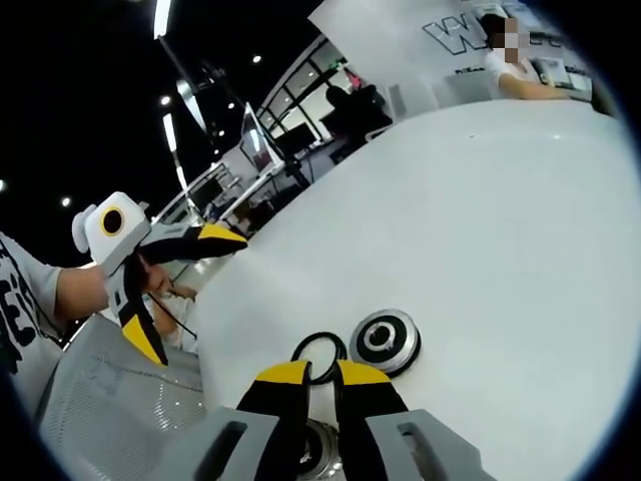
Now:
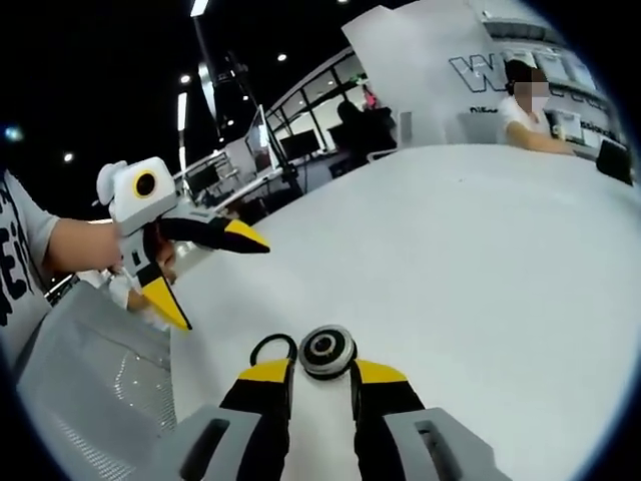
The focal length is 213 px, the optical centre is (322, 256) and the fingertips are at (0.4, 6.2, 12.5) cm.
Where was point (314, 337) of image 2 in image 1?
[366, 328]
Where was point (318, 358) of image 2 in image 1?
[376, 353]
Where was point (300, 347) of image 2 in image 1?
[351, 343]
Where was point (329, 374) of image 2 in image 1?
[393, 371]
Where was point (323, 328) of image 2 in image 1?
[373, 316]
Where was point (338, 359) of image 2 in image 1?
[401, 351]
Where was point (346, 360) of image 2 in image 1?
[412, 350]
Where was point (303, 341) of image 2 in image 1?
[354, 335]
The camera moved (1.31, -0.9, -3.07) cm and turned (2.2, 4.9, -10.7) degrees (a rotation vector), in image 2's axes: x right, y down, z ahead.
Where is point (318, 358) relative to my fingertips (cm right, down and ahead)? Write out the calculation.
Same point in image 1: (376, 353)
Lens distortion: too large to triangulate
Depth by eye: about 13.7 cm
Right of the camera: about -0.2 cm
Down from the camera: about 7.2 cm
From the fingertips = (right, down, depth) - fingertips = (-0.2, 7.2, 13.7) - (0.4, 6.2, 12.5) = (-0.6, 1.0, 1.2) cm
Would closing now pinch that exact spot? maybe
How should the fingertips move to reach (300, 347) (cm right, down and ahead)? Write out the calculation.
Same point in image 1: (351, 343)
Lens distortion: too large to triangulate
Depth by eye: about 15.2 cm
Right of the camera: about -1.6 cm
Down from the camera: about 7.0 cm
From the fingertips = (right, down, depth) - fingertips = (-1.6, 7.0, 15.2) - (0.4, 6.2, 12.5) = (-2.0, 0.8, 2.7) cm
Would closing now pinch that exact spot? no
